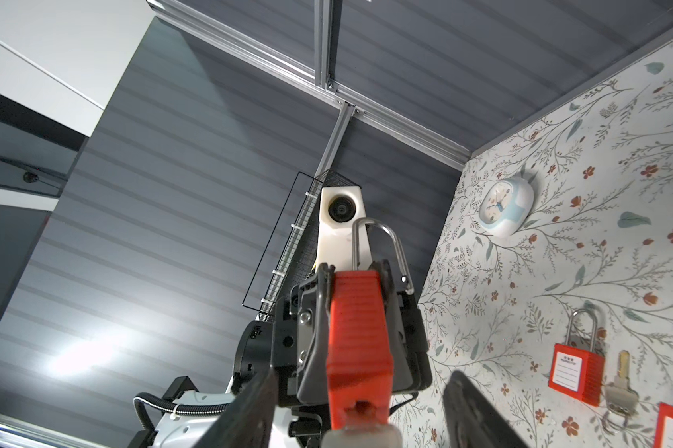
To line up with the small clock at (508, 201), the gripper should sidestep right.
To sit at the horizontal centre of the frame, the red padlock at (577, 365) should move left.
the depth move for the red padlock at (577, 365) to reach the small clock at (508, 201), relative to the camera, is farther
For the red padlock at (577, 365) versus the small clock at (508, 201) in the camera frame, the vertical direction is down.
